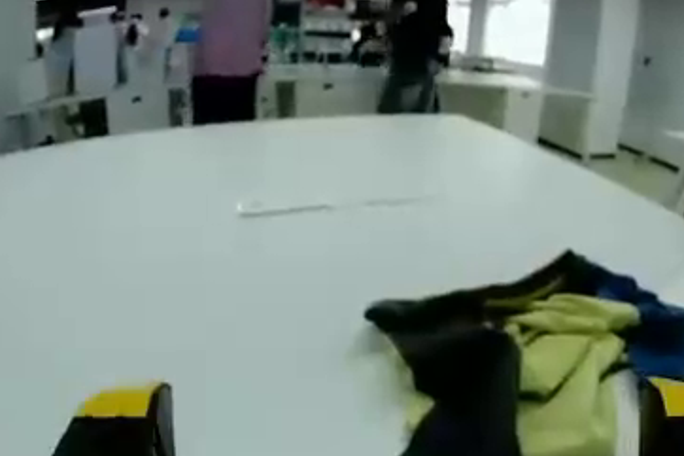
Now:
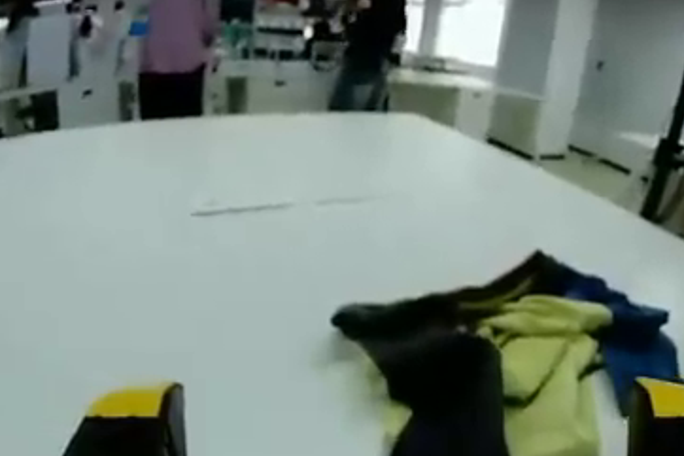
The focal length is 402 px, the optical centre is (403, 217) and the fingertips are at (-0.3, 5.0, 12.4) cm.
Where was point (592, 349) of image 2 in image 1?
[618, 348]
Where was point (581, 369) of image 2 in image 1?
[604, 368]
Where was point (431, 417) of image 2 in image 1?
[454, 408]
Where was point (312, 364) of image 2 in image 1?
[344, 356]
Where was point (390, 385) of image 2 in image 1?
[415, 376]
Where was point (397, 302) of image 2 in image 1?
[426, 298]
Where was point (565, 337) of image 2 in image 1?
[591, 336]
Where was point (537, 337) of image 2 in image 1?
[564, 335]
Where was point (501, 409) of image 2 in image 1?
[515, 404]
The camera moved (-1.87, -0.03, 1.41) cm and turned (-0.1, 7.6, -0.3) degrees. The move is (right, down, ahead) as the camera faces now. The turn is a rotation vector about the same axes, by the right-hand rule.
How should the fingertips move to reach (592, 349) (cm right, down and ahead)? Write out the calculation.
In image 1: (618, 348)
Lens distortion: too large to triangulate
Depth by eye ≈ 30.3 cm
Right of the camera ≈ 16.1 cm
Down from the camera ≈ 11.2 cm
Offset = (right, down, depth) - fingertips = (16.1, 11.2, 30.3) - (-0.3, 5.0, 12.4) = (16.4, 6.2, 17.9) cm
Is that point where the fingertips would close? no
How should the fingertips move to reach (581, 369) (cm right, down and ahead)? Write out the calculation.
In image 1: (604, 368)
Lens distortion: too large to triangulate
Depth by eye ≈ 28.4 cm
Right of the camera ≈ 14.2 cm
Down from the camera ≈ 12.2 cm
Offset = (right, down, depth) - fingertips = (14.2, 12.2, 28.4) - (-0.3, 5.0, 12.4) = (14.5, 7.2, 16.0) cm
Is that point where the fingertips would close? no
